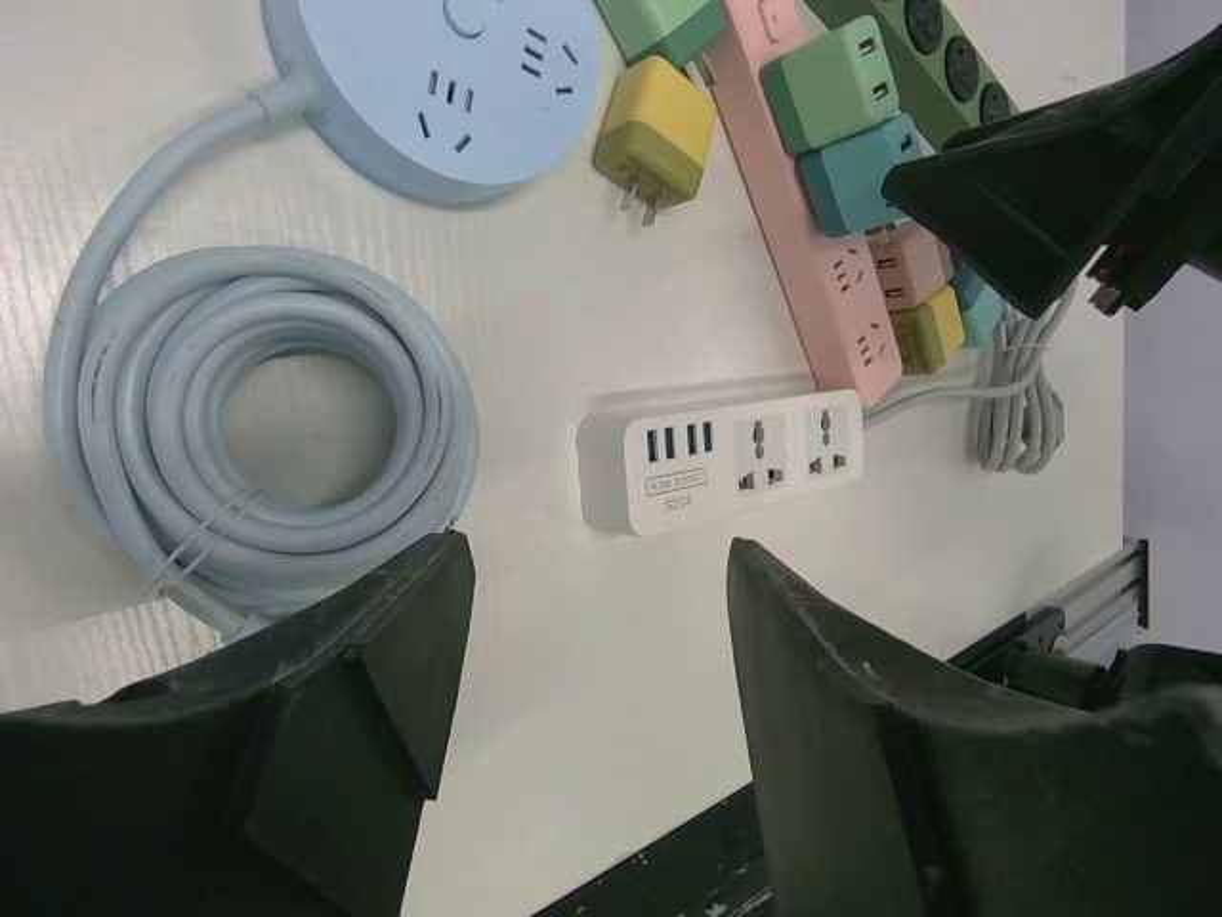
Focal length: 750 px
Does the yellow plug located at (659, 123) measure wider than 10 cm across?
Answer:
Nope.
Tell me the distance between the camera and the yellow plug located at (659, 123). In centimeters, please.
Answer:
Close to 29 cm.
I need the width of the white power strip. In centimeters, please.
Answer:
About 5 cm across.
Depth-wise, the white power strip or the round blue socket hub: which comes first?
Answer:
the round blue socket hub
